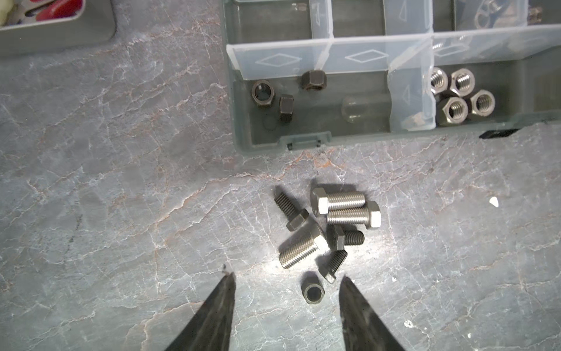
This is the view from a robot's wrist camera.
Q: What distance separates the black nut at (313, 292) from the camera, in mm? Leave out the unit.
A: 196
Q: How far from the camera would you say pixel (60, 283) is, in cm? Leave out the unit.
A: 18.6
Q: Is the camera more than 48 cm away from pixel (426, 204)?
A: No
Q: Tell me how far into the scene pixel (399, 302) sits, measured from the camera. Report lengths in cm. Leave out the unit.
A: 21.1
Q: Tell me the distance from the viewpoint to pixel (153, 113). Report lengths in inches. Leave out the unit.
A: 7.1
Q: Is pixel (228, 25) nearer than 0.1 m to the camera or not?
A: No
